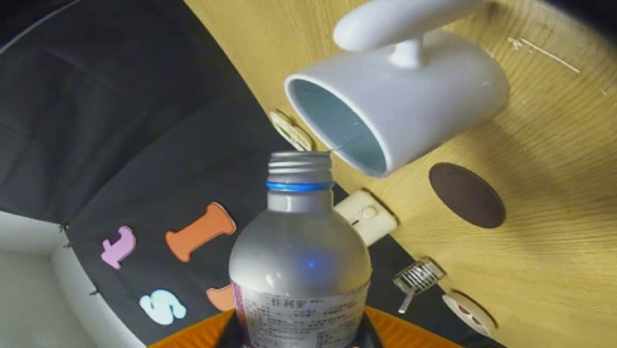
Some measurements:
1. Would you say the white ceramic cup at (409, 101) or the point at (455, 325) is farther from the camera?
The point at (455, 325) sits farther back.
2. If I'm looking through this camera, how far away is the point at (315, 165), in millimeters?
It's roughly 104 millimeters from the lens.
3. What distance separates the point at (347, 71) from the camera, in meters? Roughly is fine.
Close to 0.08 meters.
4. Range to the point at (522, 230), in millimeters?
Estimated at 164 millimeters.
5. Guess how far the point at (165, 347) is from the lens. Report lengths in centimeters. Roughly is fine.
Somewhere near 8 centimeters.
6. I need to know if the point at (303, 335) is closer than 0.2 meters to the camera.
yes
